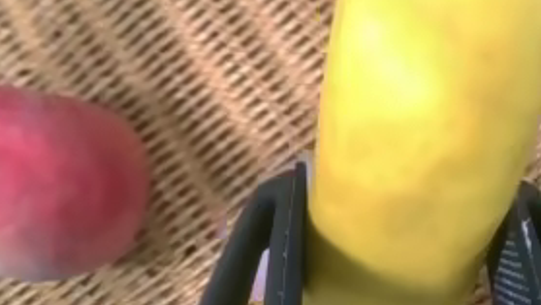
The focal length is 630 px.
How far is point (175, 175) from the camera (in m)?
0.256
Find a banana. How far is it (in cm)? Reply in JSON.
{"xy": [439, 138], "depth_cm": 9.7}
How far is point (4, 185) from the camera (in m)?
0.193
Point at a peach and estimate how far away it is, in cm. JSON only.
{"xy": [39, 175], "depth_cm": 19.6}
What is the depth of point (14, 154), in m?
0.193
